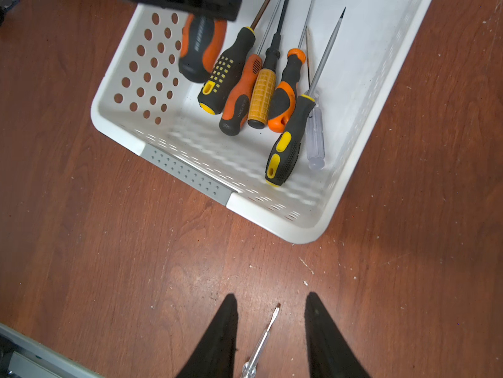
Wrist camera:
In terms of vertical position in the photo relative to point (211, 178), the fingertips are further down.
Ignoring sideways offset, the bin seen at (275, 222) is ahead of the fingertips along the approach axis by 4.7 cm.
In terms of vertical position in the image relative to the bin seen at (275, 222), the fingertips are further down.
